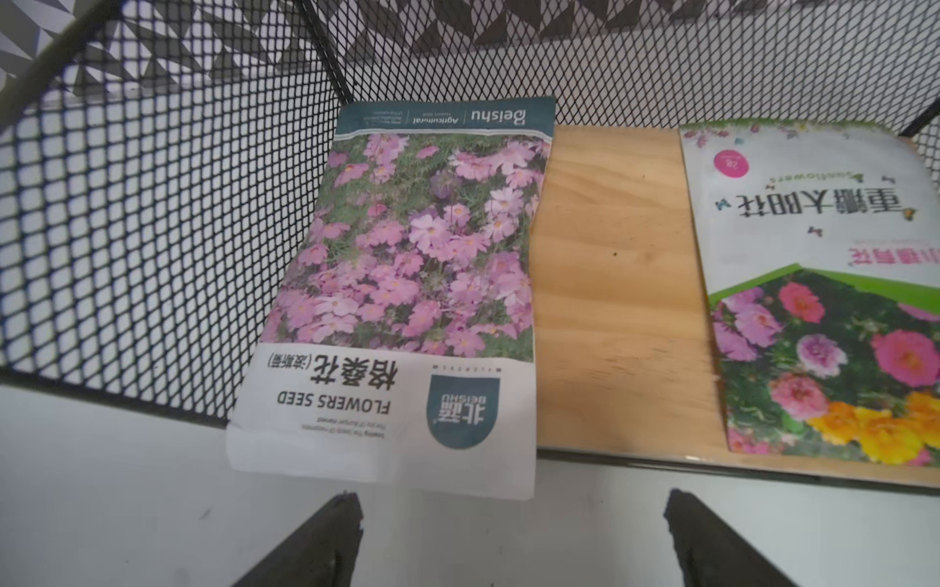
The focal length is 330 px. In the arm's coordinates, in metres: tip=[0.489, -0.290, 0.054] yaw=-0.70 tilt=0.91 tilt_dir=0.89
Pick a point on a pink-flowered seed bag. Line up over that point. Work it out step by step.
Pink-flowered seed bag: pixel (406, 284)
Spot straight below the gripper: (495, 491)
Error right in the image ~ -0.039 m
Error up in the image ~ 0.079 m
Image right, in the arm's axes = (cos(yaw), sin(yaw)) = (cos(-0.70), sin(-0.70)) = (0.765, -0.644)
Image up, in the arm's axes = (-sin(yaw), cos(yaw)) = (0.644, 0.765)
Move = error right * image right + error up * image up = -0.039 * (0.765, -0.644) + 0.079 * (0.644, 0.765) = (0.021, 0.086) m
New position = tip + move = (0.489, -0.290) + (0.021, 0.086) = (0.510, -0.204) m
Distance to move = sqrt(0.021**2 + 0.086**2) = 0.089 m
Lined up before moving (within 0.02 m)? 0.089 >= 0.02, so no
